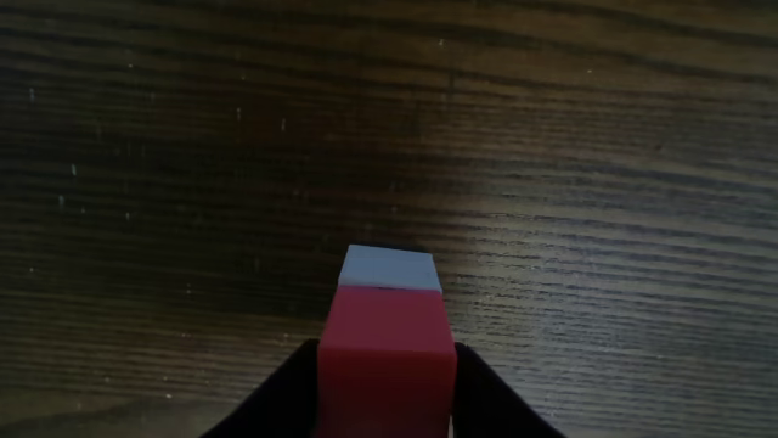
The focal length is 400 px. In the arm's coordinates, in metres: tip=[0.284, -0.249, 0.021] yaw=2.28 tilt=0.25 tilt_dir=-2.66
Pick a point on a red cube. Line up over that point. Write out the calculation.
Red cube: at (388, 372)
Going straight down, the gripper lands at: (381, 365)
Error right in the image ≈ 0.001 m
Error up in the image ≈ 0.012 m
Image right, in the arm's axes = (cos(yaw), sin(yaw)) = (cos(2.28), sin(2.28)) = (-0.651, 0.759)
Image up, in the arm's axes = (-sin(yaw), cos(yaw)) = (-0.759, -0.651)
Move = error right * image right + error up * image up = 0.001 * (-0.651, 0.759) + 0.012 * (-0.759, -0.651) = (-0.010, -0.007) m
Goal = tip + move = (0.284, -0.249) + (-0.010, -0.007) = (0.274, -0.256) m
Distance to move = sqrt((-0.010)^2 + (-0.007)^2) = 0.012 m
Lined up already (within 0.02 m)? 0.012 < 0.02, so yes
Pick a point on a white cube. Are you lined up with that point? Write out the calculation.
White cube: at (389, 268)
Going straight down, the gripper lands at: (381, 365)
Error right in the image ≈ 0.002 m
Error up in the image ≈ 0.019 m
Image right, in the arm's axes = (cos(yaw), sin(yaw)) = (cos(2.28), sin(2.28)) = (-0.651, 0.759)
Image up, in the arm's axes = (-sin(yaw), cos(yaw)) = (-0.759, -0.651)
Move = error right * image right + error up * image up = 0.002 * (-0.651, 0.759) + 0.019 * (-0.759, -0.651) = (-0.016, -0.011) m
Goal = tip + move = (0.284, -0.249) + (-0.016, -0.011) = (0.268, -0.260) m
Distance to move = sqrt((-0.016)^2 + (-0.011)^2) = 0.019 m
Lined up (within 0.02 m)? 0.019 < 0.02, so yes
